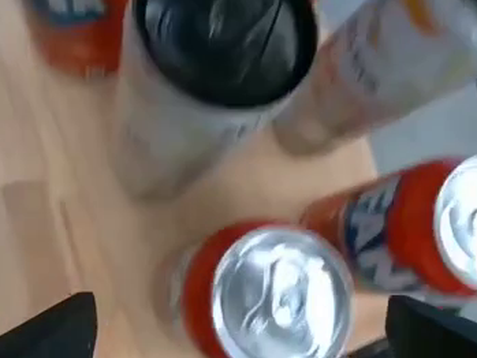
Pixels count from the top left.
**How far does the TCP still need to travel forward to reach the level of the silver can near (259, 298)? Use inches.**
1.6 inches ahead.

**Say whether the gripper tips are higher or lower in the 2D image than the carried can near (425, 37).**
In the 2D image, the gripper tips appear lower than the carried can near (425, 37).

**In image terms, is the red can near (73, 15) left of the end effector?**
yep

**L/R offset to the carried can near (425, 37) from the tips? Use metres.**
Maybe 0.070 metres to the right.

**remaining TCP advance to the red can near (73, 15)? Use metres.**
Still 0.119 metres.

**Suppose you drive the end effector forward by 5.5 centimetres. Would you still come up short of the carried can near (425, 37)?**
yep

